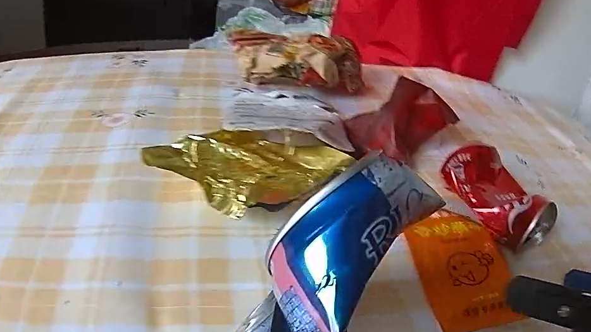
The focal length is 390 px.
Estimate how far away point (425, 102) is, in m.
0.35
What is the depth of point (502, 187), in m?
0.29
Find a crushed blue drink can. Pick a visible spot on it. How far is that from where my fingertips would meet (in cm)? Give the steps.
Where the fingertips would meet: pixel (304, 313), depth ≈ 13.1 cm
Crushed blue drink can: pixel (320, 261), depth ≈ 9.0 cm
Ahead = object depth − fingertip depth = 9.0 − 13.1 = -4.1 cm
Right of the fingertips ≈ 0.4 cm
Down from the fingertips ≈ -2.3 cm
Distance = √(ahead² + right² + down²) = √((-4.1)² + 0.4² + (-2.3)²) = 4.7 cm
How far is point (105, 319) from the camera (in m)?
0.19
